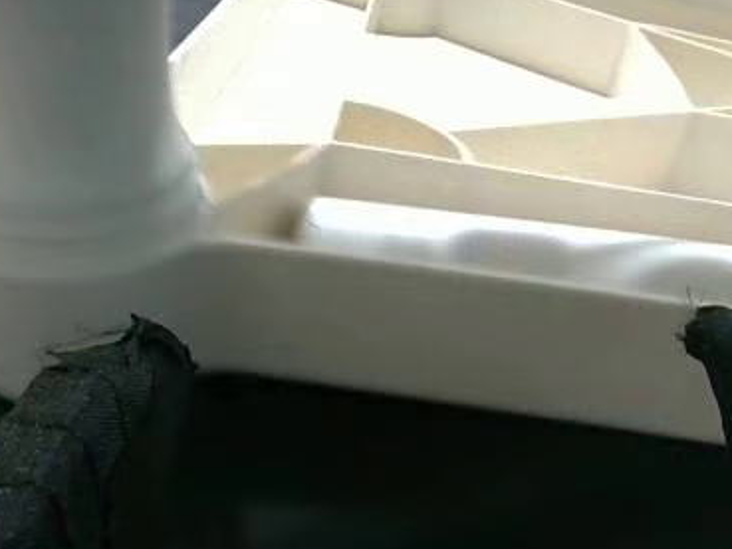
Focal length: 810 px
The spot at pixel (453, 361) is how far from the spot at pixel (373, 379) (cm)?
Best guess: 1.8 cm.

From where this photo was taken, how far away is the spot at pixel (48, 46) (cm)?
Approximately 12.8 cm.

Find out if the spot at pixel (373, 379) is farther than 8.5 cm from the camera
Yep.

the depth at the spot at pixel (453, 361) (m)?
About 0.170 m.

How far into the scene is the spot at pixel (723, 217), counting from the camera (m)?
Looks like 0.192 m.

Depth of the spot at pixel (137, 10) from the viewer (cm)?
I'd estimate 13.2 cm.

